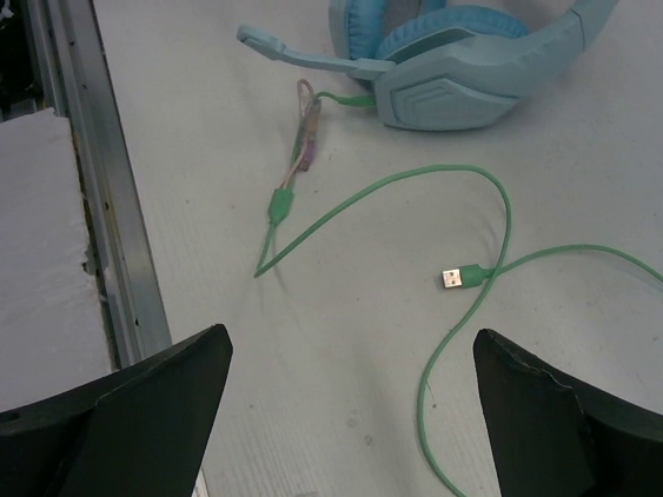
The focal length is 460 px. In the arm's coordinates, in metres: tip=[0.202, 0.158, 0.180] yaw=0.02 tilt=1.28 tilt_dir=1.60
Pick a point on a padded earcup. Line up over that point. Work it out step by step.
Padded earcup: at (476, 22)
Where the gripper would land: (364, 410)
Gap right in the picture ≈ 0.073 m
Gap up in the picture ≈ 0.235 m
Picture right, in the arm's axes = (cos(yaw), sin(yaw)) = (cos(0.02), sin(0.02)) = (1.000, 0.020)
Picture up, in the arm's axes = (-sin(yaw), cos(yaw)) = (-0.020, 1.000)
Move = gap right × picture right + gap up × picture up = 0.073 × (1.000, 0.020) + 0.235 × (-0.020, 1.000) = (0.068, 0.236) m
Target = tip + move = (0.202, 0.158) + (0.068, 0.236) = (0.270, 0.394) m
Distance to move = √(0.068² + 0.236²) = 0.246 m
Lined up before moving (within 0.02 m)? 0.246 ≥ 0.02, so no
